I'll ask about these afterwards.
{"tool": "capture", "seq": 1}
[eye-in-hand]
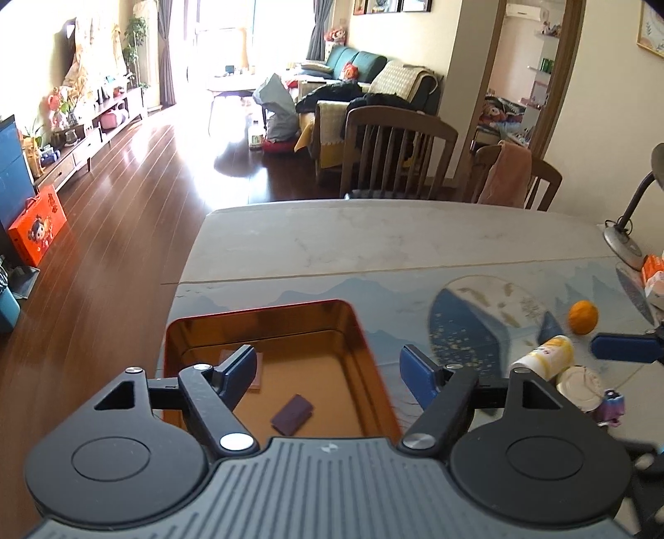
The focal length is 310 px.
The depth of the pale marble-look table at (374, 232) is 49.8 cm.
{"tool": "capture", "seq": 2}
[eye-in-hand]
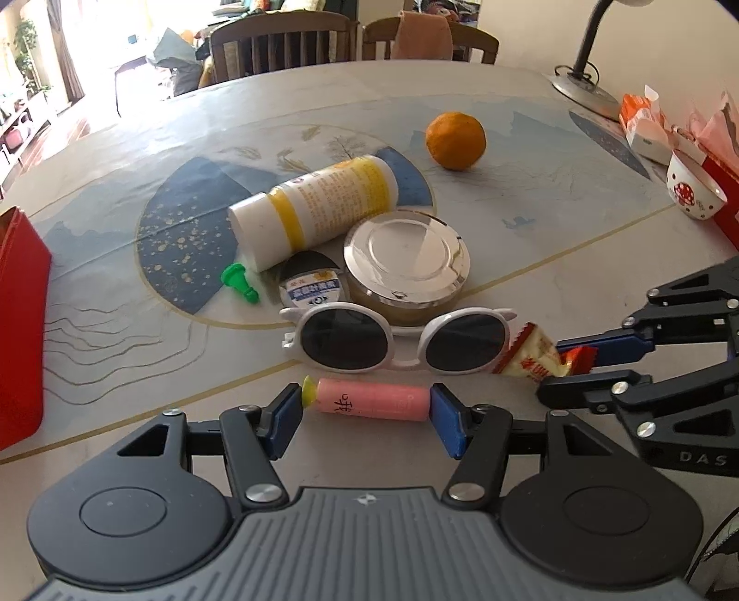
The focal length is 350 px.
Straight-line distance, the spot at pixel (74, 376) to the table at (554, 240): 37.1 cm.
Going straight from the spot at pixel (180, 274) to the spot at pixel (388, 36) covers 93.0 cm.
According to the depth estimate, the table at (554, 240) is 25.2 cm from the camera.
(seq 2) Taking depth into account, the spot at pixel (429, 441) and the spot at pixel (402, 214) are 13.7 cm apart.
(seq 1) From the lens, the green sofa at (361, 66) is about 249.7 cm away.
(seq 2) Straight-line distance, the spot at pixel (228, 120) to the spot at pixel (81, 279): 24.6 cm.
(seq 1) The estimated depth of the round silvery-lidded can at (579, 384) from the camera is 28.7 cm.
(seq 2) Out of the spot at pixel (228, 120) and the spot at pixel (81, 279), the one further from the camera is the spot at pixel (228, 120).
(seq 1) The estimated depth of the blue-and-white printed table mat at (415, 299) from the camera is 40.4 cm.
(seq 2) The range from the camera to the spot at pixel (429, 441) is 16.2 cm.
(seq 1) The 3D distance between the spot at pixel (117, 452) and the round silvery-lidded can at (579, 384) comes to 45.3 cm.
